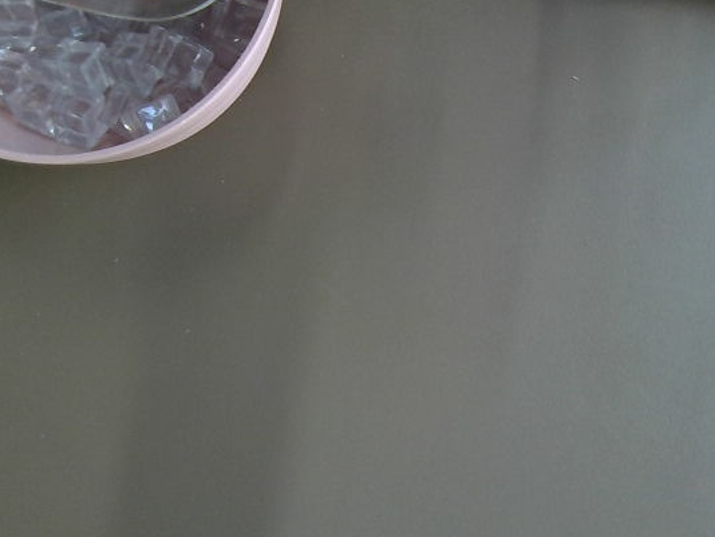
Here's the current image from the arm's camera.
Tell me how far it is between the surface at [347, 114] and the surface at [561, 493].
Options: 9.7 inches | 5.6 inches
9.7 inches
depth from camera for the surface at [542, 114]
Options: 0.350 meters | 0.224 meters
0.350 meters
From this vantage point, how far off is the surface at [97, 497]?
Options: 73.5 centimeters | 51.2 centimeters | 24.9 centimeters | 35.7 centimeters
35.7 centimeters
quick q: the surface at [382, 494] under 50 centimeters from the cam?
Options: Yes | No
Yes
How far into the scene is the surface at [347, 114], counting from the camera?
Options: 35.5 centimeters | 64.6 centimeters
35.5 centimeters
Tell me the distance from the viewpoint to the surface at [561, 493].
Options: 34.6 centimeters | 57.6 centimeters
34.6 centimeters
